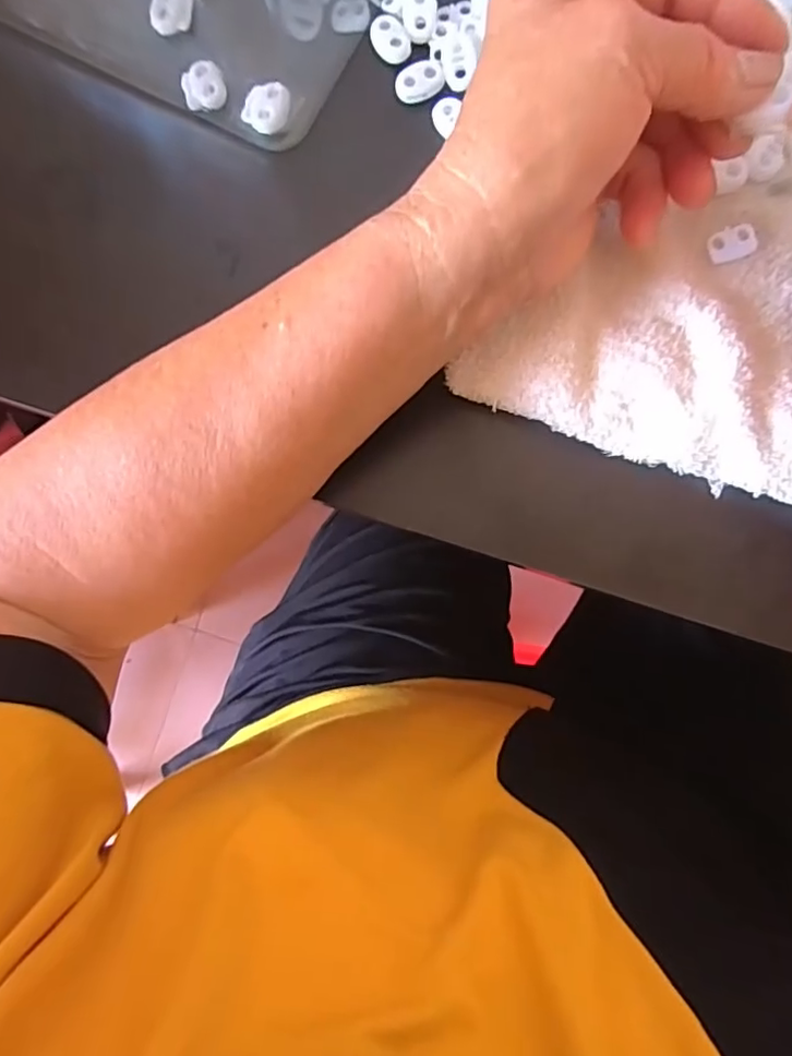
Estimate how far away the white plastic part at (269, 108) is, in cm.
28.7
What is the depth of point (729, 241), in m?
0.251
